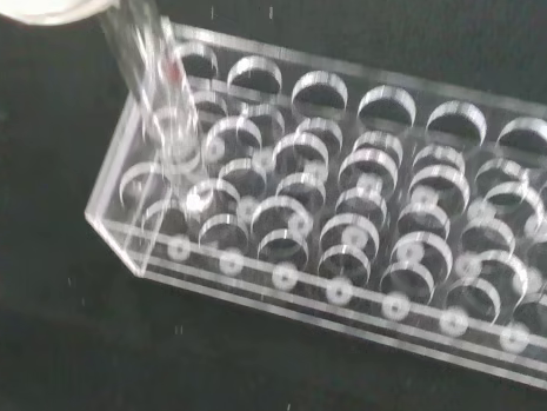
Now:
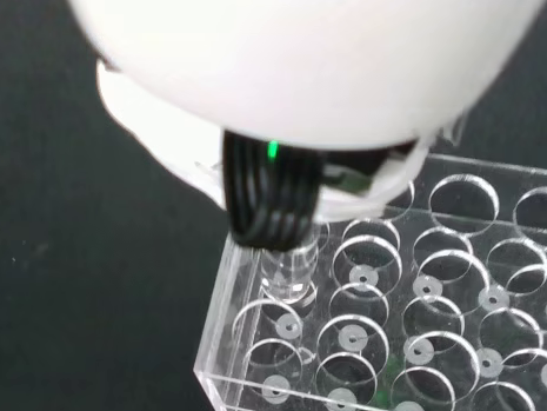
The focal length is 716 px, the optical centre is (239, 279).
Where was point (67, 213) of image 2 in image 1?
[23, 87]
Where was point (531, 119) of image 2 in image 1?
[436, 29]
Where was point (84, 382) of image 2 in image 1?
[26, 231]
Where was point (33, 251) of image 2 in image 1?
out of view
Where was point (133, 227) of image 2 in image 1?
[78, 104]
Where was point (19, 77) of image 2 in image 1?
out of view
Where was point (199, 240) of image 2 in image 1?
hidden
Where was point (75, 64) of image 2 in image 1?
out of view
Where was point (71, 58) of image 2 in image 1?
out of view
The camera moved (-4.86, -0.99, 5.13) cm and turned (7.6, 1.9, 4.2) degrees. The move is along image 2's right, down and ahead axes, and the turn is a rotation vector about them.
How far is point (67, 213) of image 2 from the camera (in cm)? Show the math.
Same point in image 1: (23, 87)
Lens distortion: small
With the camera's turn undone = (23, 87) rotated by (-7.6, -1.9, -4.2) degrees = (-7, 201)
Shift in x = -7 - 67 = -74 px
Pixels from centre = -7 - 239 = -246 px
Depth = (focal length · move right - pixels from centre · move ahead) / shift = (716 · (-4.86) - (-246) · 5.13) / (-74) = (-3479.76 - (-1261.98)) / (-74) = -2217.78 / (-74) = 30.0 cm
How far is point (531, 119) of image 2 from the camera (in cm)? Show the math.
Same point in image 1: (436, 29)
Lens distortion: small
With the camera's turn undone = (436, 29) rotated by (-7.6, -1.9, -4.2) degrees = (389, 121)
Shift in x = 389 - 531 = -142 px
Pixels from centre = 389 - 239 = 150 px
Depth = (focal length · move right - pixels from centre · move ahead) / shift = (716 · (-4.86) - 150 · 5.13) / (-142) = (-3479.76 - 769.5) / (-142) = -4249.26 / (-142) = 29.9 cm
